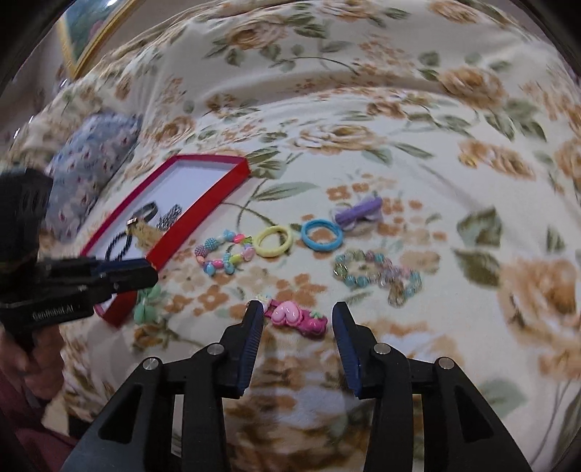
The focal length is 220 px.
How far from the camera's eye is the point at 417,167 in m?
0.233

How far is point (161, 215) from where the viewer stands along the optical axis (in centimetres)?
30.4

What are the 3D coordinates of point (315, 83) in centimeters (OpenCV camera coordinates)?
(5.3, -41.7, 45.1)

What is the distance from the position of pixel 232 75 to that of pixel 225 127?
0.566 ft

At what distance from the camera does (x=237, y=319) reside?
0.161 m

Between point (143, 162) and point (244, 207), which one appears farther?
point (143, 162)

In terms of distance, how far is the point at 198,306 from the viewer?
0.590 ft

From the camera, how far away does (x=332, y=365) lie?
0.125m

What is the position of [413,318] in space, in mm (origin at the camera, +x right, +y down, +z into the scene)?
(82, 48, 133)

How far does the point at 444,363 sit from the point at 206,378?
3.43 inches

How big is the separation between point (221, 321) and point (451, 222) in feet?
0.746

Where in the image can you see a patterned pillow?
[91,171]

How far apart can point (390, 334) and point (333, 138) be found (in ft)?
0.988

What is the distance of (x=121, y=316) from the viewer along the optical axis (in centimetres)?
18.6

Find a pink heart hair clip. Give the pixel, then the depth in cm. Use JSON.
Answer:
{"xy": [291, 315], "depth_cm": 14.7}

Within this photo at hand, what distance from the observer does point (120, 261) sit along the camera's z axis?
15.5 cm

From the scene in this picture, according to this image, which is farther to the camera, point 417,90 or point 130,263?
point 417,90

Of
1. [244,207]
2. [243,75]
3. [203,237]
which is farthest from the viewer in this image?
[243,75]

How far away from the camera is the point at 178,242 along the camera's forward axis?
0.801 ft
